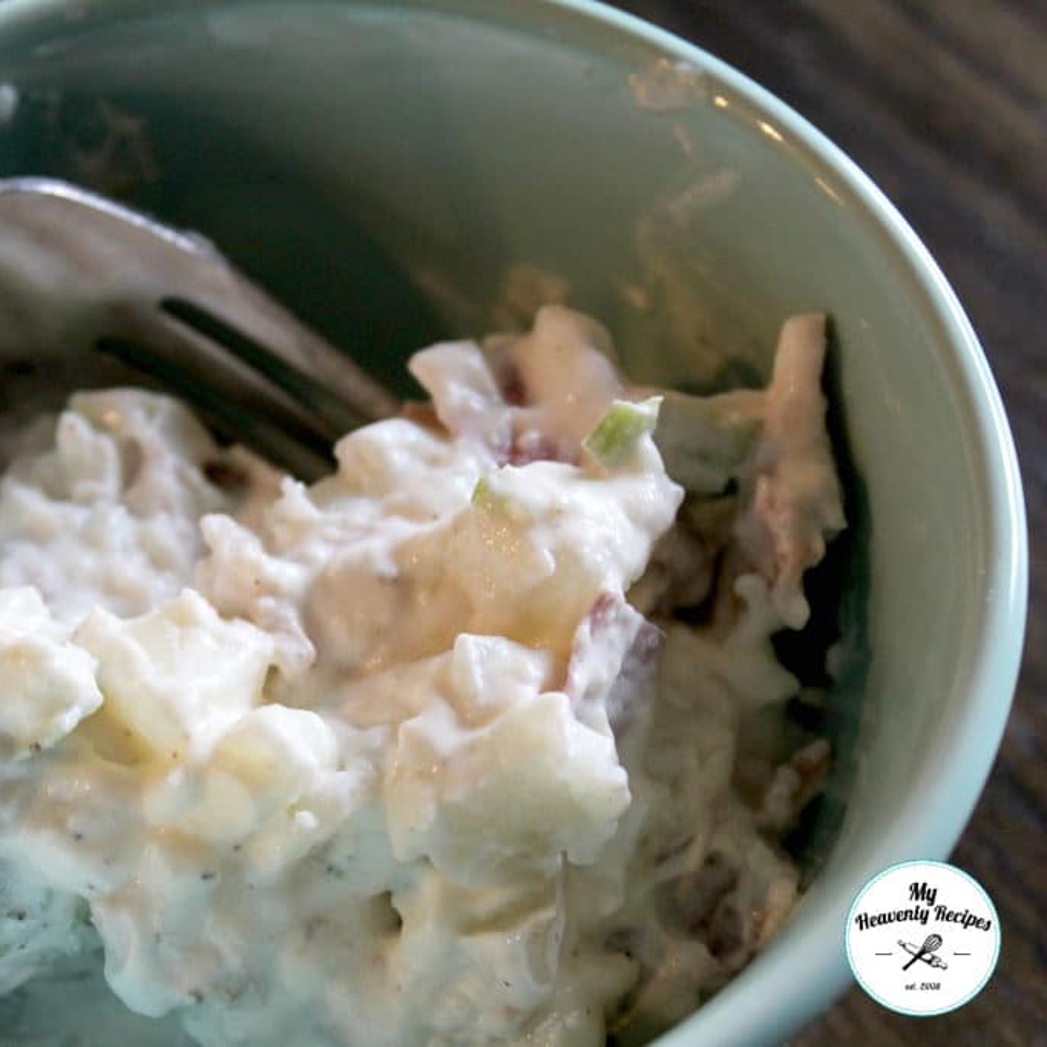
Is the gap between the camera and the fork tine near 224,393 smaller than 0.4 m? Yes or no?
yes
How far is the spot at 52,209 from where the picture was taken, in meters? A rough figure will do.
0.22 m
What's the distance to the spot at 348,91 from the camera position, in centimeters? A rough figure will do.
22 cm
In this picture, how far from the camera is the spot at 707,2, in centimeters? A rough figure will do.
26 cm
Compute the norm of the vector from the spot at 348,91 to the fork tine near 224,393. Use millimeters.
31 mm
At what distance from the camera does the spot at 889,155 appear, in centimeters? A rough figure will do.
25 cm
